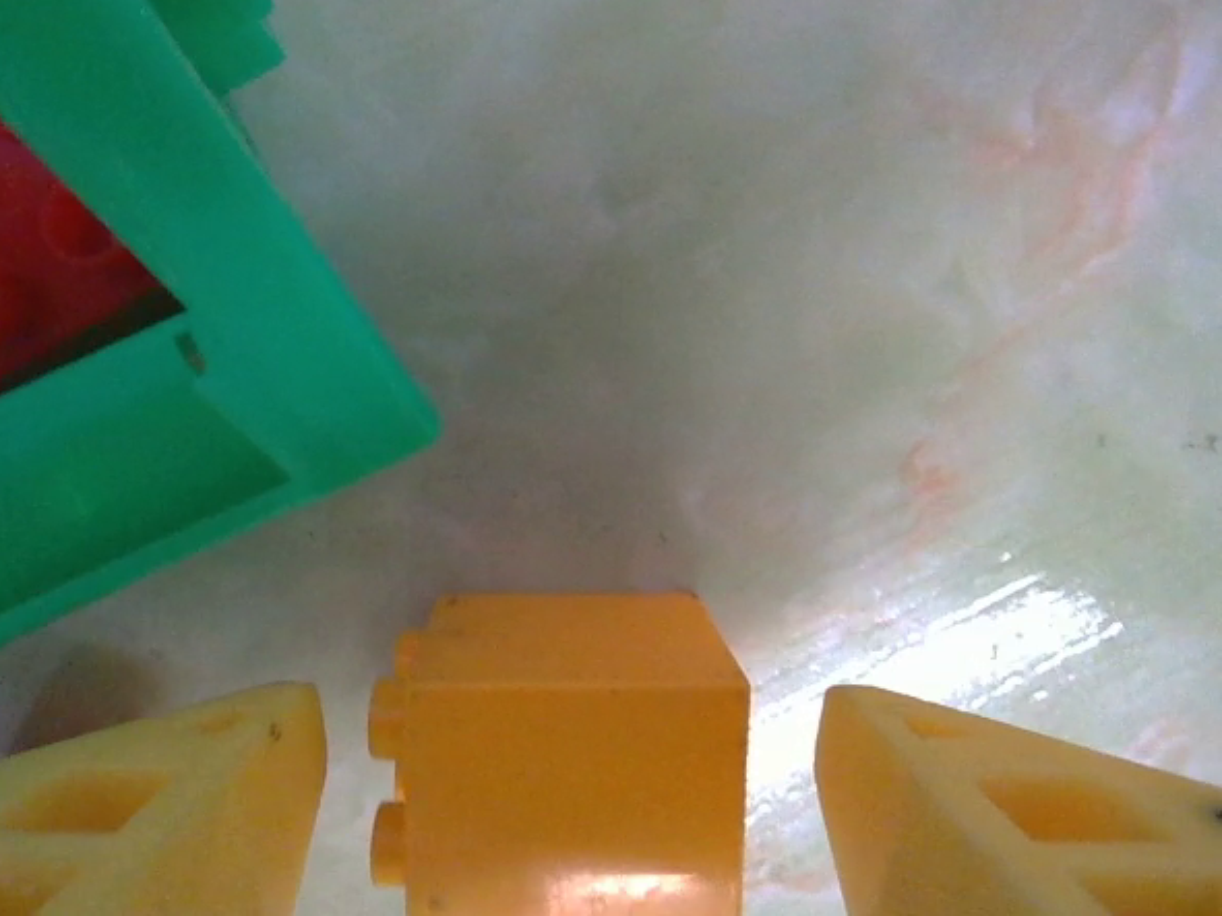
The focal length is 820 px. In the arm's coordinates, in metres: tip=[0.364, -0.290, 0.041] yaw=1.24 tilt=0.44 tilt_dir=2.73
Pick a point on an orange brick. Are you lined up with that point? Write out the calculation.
Orange brick: pixel (565, 780)
Where the gripper would land: (569, 673)
Error right in the image ≈ -0.001 m
Error up in the image ≈ -0.010 m
Image right, in the arm's axes = (cos(yaw), sin(yaw)) = (cos(1.24), sin(1.24)) = (0.325, 0.946)
Image up, in the arm's axes = (-sin(yaw), cos(yaw)) = (-0.946, 0.325)
Move = error right * image right + error up * image up = -0.001 * (0.325, 0.946) + (-0.010) * (-0.946, 0.325) = (0.009, -0.004) m
Target = tip + move = (0.364, -0.290) + (0.009, -0.004) = (0.373, -0.294) m
Distance to move = sqrt(0.009^2 + (-0.004)^2) = 0.010 m
Lined up (within 0.02 m)? 0.010 < 0.02, so yes
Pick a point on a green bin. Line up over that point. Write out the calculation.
Green bin: pixel (211, 319)
Where the gripper would land: (569, 673)
Error right in the image ≈ -0.029 m
Error up in the image ≈ 0.040 m
Image right, in the arm's axes = (cos(yaw), sin(yaw)) = (cos(1.24), sin(1.24)) = (0.325, 0.946)
Image up, in the arm's axes = (-sin(yaw), cos(yaw)) = (-0.946, 0.325)
Move = error right * image right + error up * image up = -0.029 * (0.325, 0.946) + 0.040 * (-0.946, 0.325) = (-0.047, -0.014) m
Target = tip + move = (0.364, -0.290) + (-0.047, -0.014) = (0.317, -0.304) m
Distance to move = sqrt((-0.047)^2 + (-0.014)^2) = 0.049 m
Lined up before the move (within 0.02 m)? 0.049 >= 0.02, so no
